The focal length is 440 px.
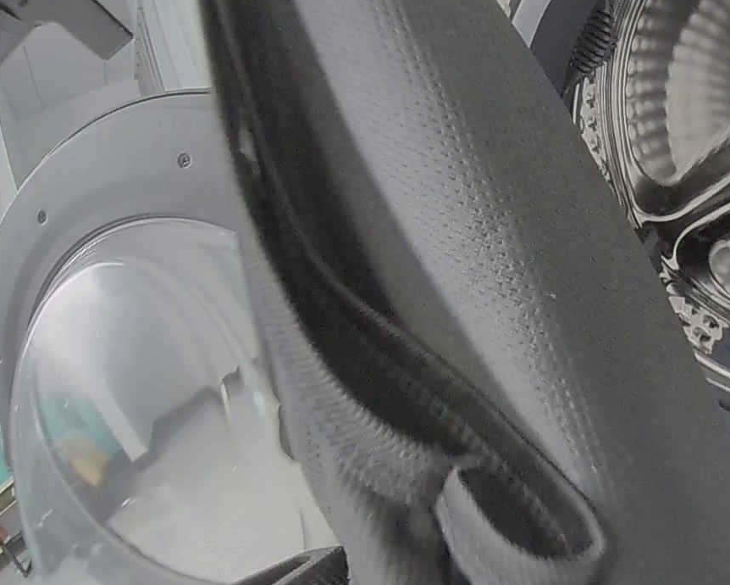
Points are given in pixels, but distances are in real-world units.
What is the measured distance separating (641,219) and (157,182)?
0.488m

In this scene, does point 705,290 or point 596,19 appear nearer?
point 596,19

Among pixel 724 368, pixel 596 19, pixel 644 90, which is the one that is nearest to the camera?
pixel 596 19

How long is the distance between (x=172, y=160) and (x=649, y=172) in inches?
18.46

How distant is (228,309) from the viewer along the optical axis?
0.312m

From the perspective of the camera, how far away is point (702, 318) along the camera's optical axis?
0.389m

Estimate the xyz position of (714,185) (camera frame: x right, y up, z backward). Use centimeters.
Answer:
(35.1, 12.5, -35.3)

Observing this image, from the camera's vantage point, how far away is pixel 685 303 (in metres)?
0.411

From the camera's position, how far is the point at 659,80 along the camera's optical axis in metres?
0.372

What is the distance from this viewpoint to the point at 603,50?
0.670ft

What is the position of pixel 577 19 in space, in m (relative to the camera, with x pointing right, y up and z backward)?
(0.093, 0.140, -0.181)

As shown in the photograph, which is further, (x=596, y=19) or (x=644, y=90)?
(x=644, y=90)

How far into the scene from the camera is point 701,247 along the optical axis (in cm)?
39.9

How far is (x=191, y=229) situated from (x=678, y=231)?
483 mm

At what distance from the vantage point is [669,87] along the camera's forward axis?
0.365 meters

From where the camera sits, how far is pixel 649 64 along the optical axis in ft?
1.220

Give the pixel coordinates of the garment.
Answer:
(444, 241)

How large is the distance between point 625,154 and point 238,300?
435mm
